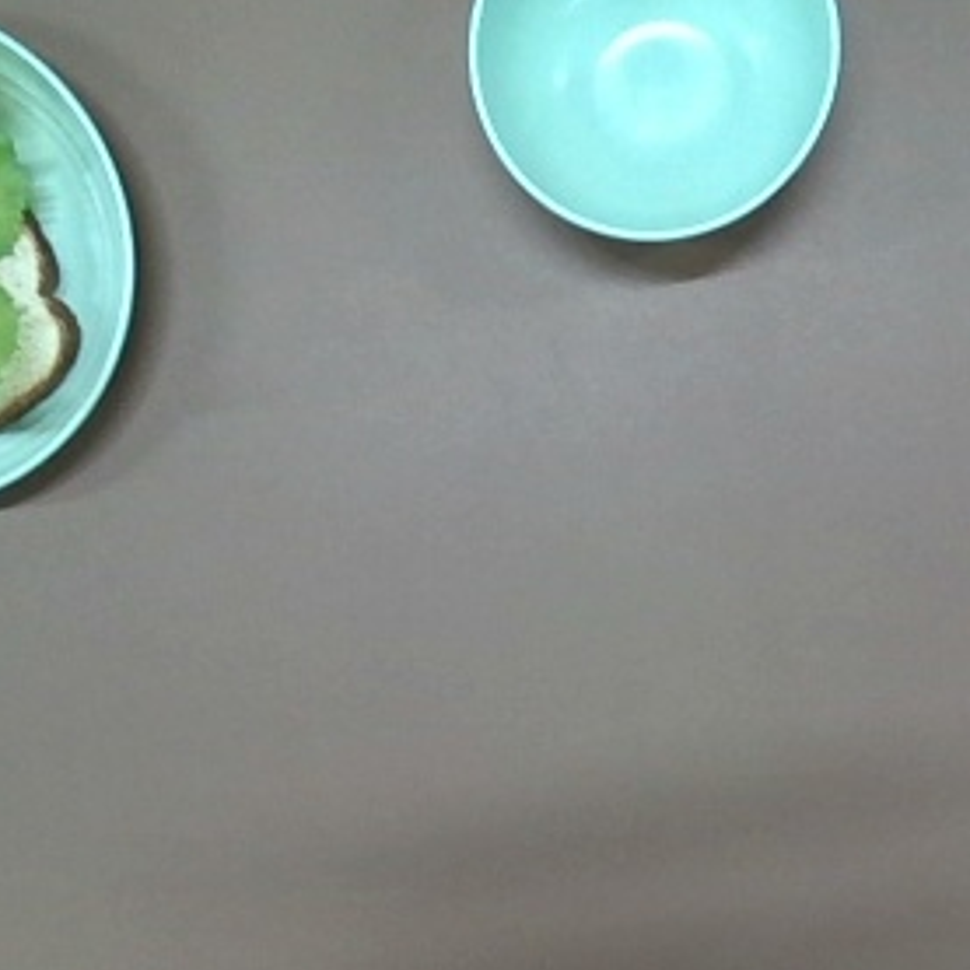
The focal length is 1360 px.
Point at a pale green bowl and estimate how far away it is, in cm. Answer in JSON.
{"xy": [656, 19], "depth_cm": 52.0}
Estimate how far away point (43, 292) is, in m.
0.538
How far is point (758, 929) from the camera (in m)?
0.575
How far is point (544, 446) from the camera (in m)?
0.554
